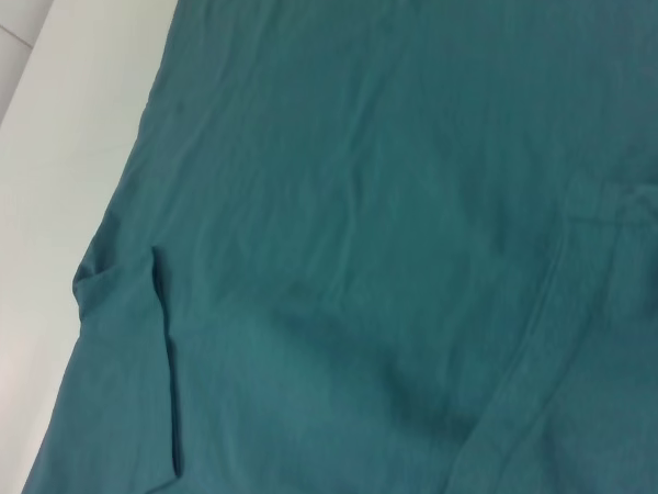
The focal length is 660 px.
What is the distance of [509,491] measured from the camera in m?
0.278

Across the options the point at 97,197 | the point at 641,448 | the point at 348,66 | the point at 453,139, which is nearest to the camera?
the point at 641,448

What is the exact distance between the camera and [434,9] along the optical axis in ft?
1.418

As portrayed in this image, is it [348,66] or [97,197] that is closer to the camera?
[348,66]

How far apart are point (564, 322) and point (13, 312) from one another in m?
0.513

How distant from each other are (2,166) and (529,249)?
672 mm

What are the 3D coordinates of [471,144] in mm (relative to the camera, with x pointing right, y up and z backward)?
(79, 57, -368)

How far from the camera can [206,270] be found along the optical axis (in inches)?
18.43

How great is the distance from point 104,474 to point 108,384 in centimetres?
6.4

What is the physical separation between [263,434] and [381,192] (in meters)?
0.155

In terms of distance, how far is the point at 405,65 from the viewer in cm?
42.8

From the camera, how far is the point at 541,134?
0.341m

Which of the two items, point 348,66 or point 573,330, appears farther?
point 348,66

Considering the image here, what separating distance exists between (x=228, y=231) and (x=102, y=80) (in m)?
0.334

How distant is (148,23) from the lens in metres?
0.696

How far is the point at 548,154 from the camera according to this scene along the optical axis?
334 millimetres

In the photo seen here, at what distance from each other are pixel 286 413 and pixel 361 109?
7.87 inches

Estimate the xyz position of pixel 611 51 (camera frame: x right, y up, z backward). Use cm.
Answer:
(14.2, 9.9, -33.6)

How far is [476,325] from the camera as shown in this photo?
1.050 feet

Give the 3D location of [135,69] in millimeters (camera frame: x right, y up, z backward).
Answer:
(-192, 176, -670)

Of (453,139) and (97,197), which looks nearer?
(453,139)

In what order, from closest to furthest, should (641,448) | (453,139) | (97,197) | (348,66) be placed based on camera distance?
(641,448), (453,139), (348,66), (97,197)

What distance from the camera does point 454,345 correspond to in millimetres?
324
